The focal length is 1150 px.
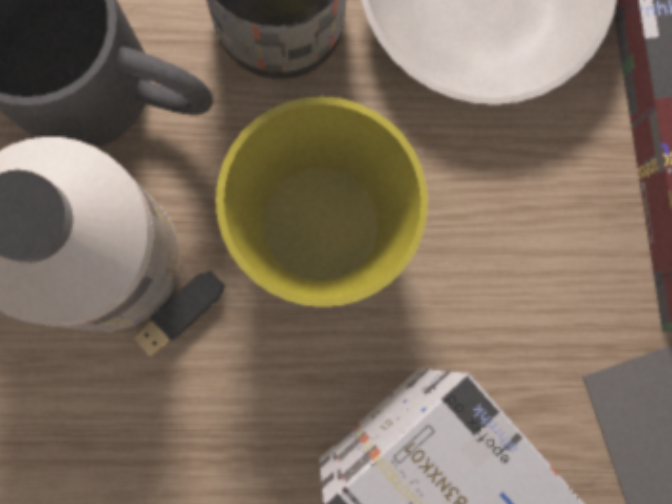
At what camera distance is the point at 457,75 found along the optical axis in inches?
21.72

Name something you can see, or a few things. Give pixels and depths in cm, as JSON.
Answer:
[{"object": "cup", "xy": [321, 201], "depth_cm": 55.2}]

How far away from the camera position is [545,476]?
373 millimetres

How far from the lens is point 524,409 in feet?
1.80

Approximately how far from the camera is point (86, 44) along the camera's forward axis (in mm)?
556
